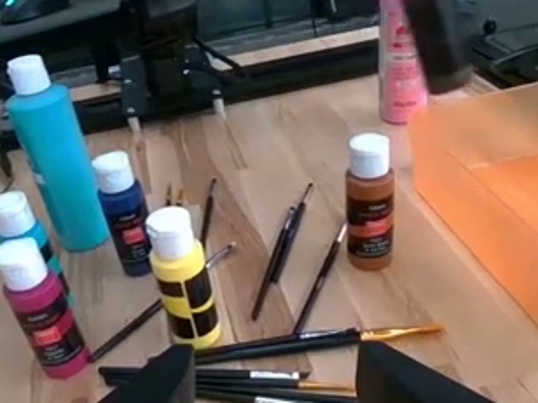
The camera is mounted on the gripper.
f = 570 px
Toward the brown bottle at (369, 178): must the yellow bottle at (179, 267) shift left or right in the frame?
Right.
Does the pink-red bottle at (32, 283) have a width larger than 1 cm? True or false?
True.
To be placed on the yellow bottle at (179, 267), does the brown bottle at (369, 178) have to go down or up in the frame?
Down.
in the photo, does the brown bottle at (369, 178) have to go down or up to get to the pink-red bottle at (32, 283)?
Down.
